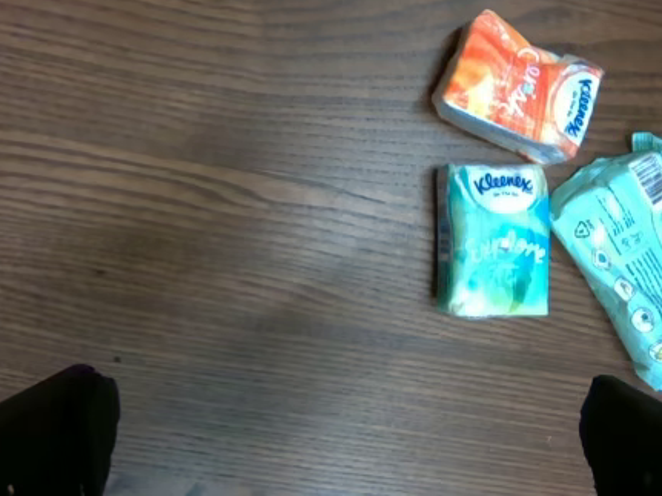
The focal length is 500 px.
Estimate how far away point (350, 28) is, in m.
0.26
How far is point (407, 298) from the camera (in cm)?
26.6
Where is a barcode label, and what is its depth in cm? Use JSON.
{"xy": [655, 180], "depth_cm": 25.5}
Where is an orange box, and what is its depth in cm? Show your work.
Pixel: (518, 91)
Edges: (453, 58), (588, 125)
Apparent size = sqrt((588 - 453)^2 + (125 - 58)^2) = 151 px
Real size: about 7.5 cm
Depth = focal length * real size / apparent size = 500 * 7.5 / 151 = 24.8 cm
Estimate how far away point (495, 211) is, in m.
0.24
